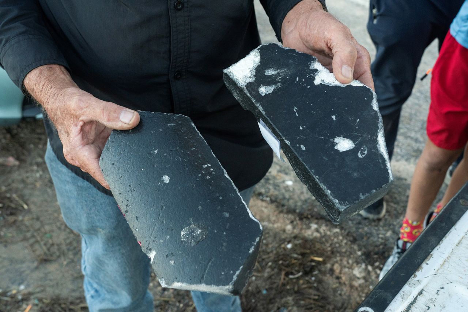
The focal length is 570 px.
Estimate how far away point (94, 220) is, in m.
1.241
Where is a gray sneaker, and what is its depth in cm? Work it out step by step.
Location: (394, 256)
Edge pixels: (378, 279), (404, 241)
Apparent size = √((404 - 378)² + (279 - 241)²) = 46 px
Real size ≈ 14.0 cm
Depth = focal length · real size / apparent size = 570 · 14.0 / 46 = 173.5 cm
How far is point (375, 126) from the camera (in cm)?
106.3
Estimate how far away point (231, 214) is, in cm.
101.3
